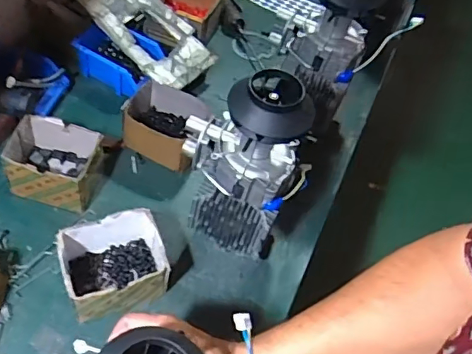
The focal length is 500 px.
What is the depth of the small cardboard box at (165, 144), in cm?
94.0
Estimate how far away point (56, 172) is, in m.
0.812
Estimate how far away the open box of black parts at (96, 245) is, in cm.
74.9
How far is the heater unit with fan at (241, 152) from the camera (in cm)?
71.3
